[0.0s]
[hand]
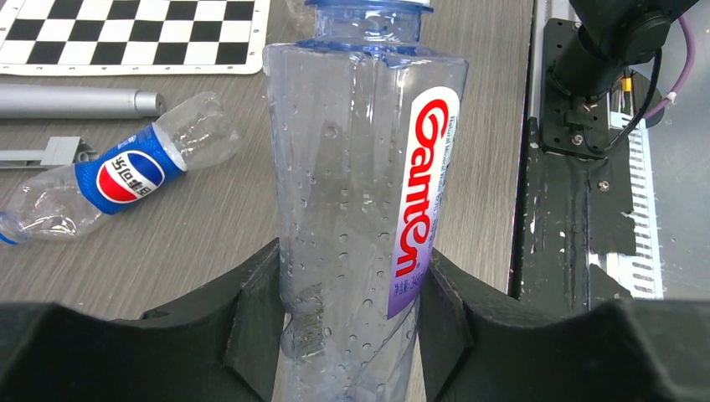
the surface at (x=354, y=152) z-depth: 8.7 cm.
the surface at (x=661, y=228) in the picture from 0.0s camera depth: 35.2 cm.
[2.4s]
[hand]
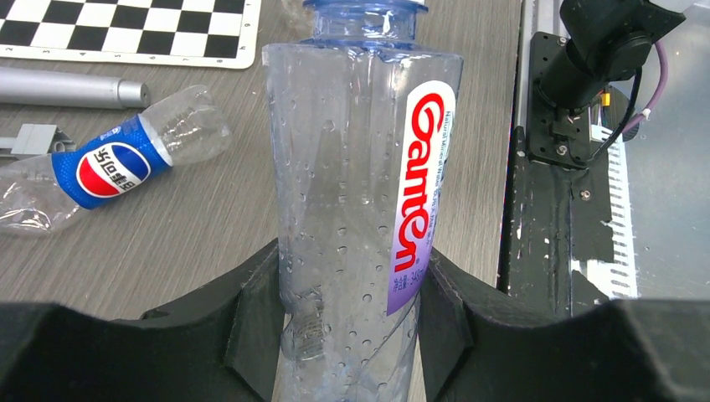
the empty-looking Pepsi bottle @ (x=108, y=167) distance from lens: 29.4 cm.
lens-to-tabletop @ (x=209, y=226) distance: 33.5 cm.
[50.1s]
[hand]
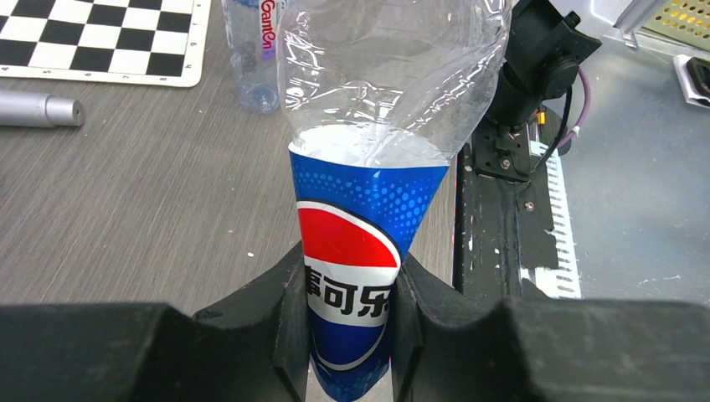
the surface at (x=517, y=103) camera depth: 41.0 cm.
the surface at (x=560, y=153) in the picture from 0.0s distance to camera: 38.5 cm.
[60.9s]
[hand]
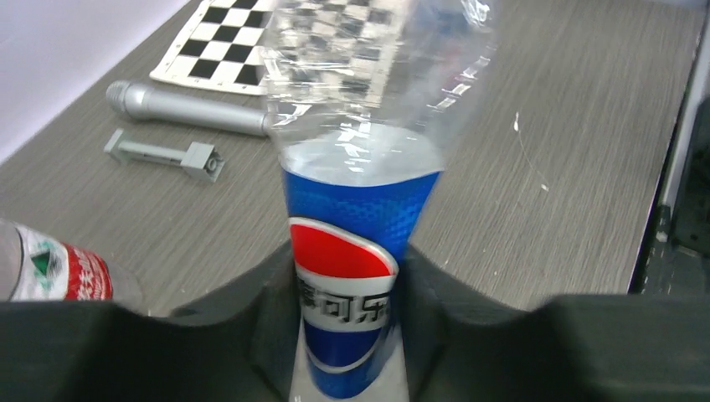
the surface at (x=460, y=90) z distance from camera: 9.2 cm.
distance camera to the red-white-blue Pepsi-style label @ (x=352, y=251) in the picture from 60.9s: 9.6 cm.
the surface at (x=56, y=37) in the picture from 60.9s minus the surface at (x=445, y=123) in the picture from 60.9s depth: 38.9 cm.
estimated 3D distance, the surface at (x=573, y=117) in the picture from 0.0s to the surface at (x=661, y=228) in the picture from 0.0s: 13.8 cm.
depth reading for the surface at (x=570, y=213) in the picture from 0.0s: 35.8 cm.
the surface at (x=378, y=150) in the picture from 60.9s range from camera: 9.1 cm.
